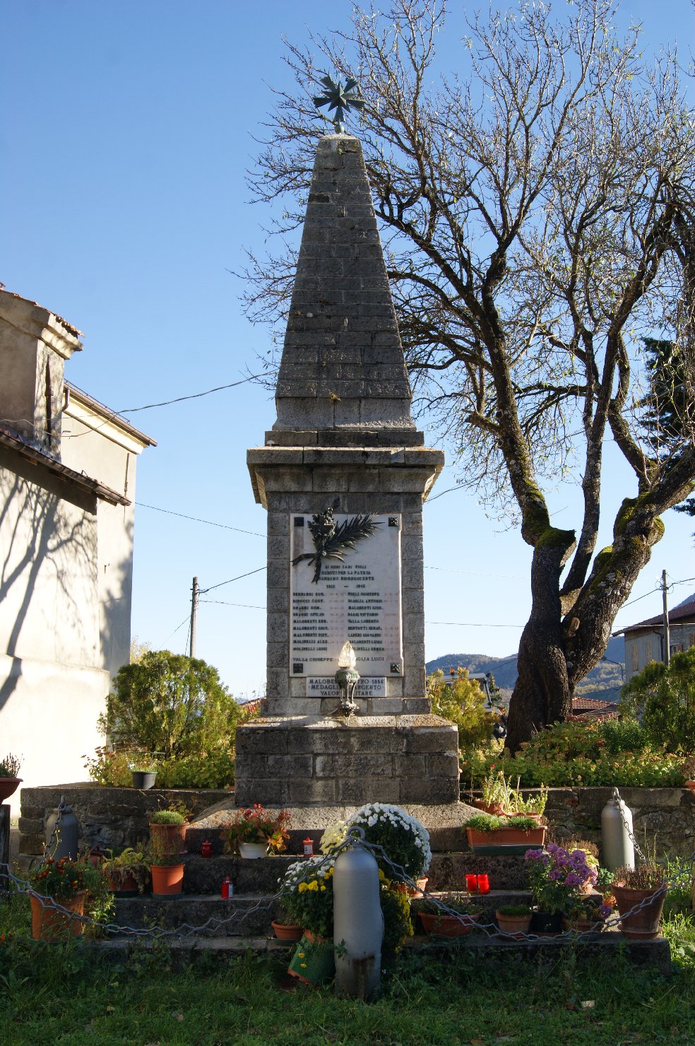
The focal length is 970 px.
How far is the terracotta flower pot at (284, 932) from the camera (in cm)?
651.2
